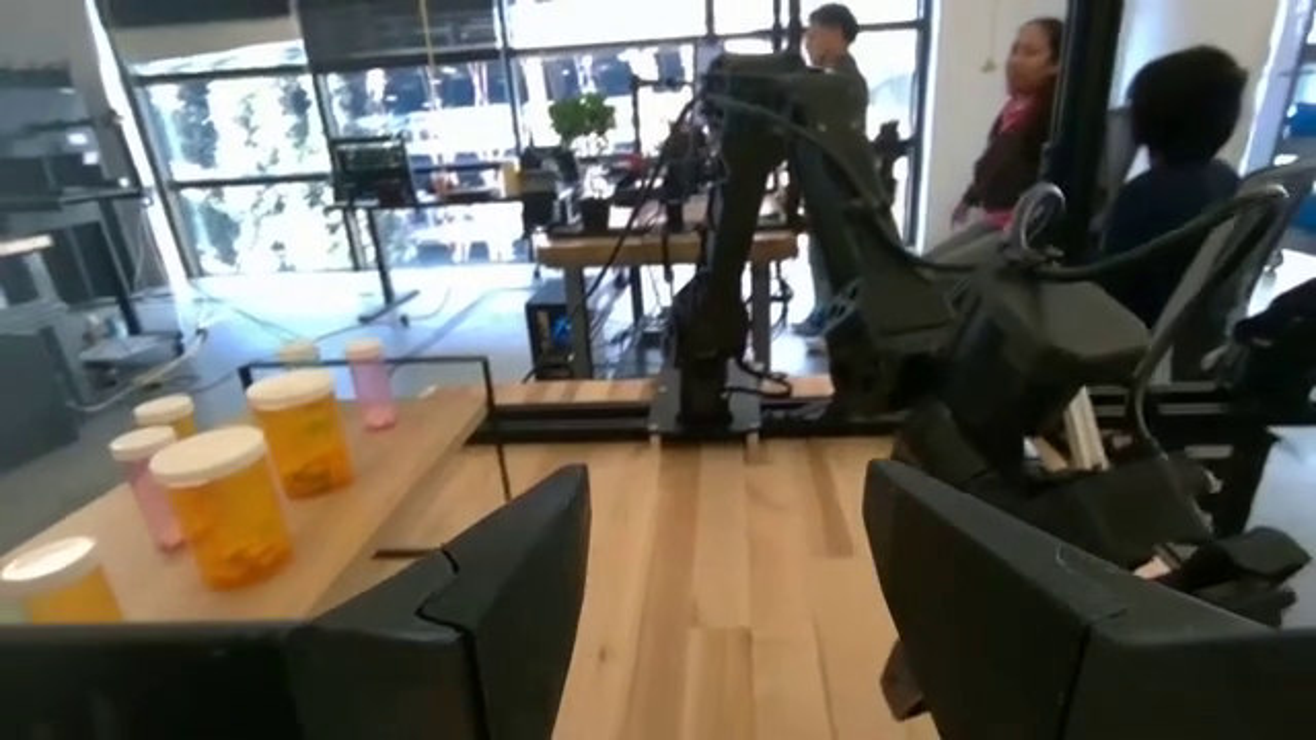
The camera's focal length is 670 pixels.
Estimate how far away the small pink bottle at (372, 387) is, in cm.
47.9
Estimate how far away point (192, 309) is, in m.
4.063
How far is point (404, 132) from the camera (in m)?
4.031
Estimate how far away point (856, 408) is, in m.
0.389
